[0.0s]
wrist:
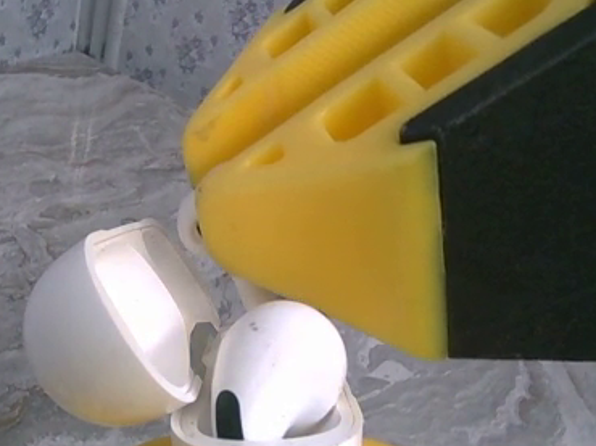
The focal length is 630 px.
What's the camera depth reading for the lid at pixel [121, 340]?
Approximately 5.9 centimeters.
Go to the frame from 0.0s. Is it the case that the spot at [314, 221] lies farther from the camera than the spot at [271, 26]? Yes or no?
No.
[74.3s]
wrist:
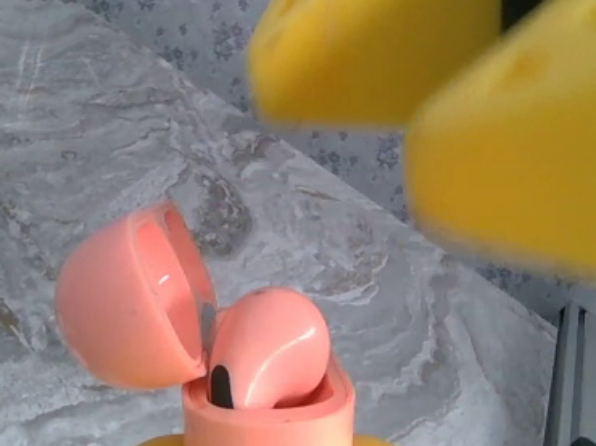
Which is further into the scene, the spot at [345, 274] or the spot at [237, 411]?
The spot at [345, 274], it's more distant.
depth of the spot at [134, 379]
The spot at [134, 379] sits about 7.2 centimeters away.
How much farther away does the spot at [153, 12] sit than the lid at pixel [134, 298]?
Approximately 70.1 centimeters.
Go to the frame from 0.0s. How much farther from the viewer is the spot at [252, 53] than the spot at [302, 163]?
I'd say 3.4 centimeters.
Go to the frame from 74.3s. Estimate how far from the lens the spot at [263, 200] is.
The spot at [263, 200] sits about 58.0 centimeters away.
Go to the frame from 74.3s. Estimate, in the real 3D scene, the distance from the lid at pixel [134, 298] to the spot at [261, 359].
Around 1.7 centimeters.
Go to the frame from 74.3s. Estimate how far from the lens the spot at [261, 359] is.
I'd estimate 7.4 centimeters.
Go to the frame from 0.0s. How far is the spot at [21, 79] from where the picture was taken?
That's 65.2 centimeters.
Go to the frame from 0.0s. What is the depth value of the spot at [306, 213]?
It's 8.5 centimeters away.
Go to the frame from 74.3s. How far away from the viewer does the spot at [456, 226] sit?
Depth: 7.4 centimeters.
